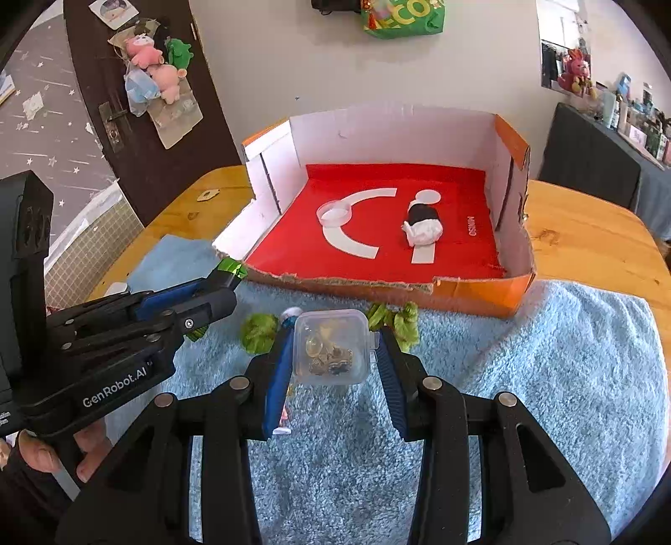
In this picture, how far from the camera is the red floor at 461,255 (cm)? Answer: 21 cm
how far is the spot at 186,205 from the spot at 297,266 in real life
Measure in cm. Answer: 33 cm
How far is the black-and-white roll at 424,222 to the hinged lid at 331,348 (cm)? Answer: 16 cm
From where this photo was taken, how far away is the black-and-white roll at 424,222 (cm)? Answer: 22 cm
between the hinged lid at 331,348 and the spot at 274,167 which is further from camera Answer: the spot at 274,167
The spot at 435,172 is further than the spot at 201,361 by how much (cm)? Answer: 10 cm
